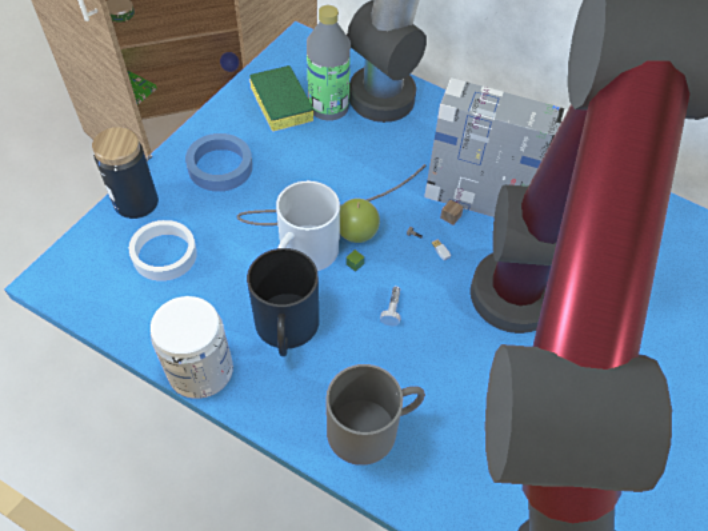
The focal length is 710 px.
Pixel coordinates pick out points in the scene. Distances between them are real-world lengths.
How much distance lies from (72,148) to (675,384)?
2.04 m

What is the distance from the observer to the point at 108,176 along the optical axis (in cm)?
102.9

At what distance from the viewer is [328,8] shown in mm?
1111

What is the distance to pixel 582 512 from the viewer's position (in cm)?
50.3

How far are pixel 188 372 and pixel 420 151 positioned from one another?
1.839ft

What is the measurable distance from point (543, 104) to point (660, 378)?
0.61 meters

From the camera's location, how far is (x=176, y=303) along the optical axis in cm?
87.8

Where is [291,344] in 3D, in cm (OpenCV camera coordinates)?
(-8.6, 10.9, 97.9)

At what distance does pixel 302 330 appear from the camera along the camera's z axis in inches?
37.71

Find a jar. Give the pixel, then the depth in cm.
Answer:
[192, 347], 84.4 cm

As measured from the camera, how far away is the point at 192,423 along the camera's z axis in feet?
6.09

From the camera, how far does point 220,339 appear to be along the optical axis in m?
0.87

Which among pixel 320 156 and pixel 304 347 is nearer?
pixel 304 347

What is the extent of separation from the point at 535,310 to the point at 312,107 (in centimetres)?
51.2

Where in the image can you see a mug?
(366, 410)

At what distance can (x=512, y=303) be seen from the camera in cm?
99.7

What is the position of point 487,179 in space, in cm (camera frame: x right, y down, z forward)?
(20.1, -12.9, 107.2)
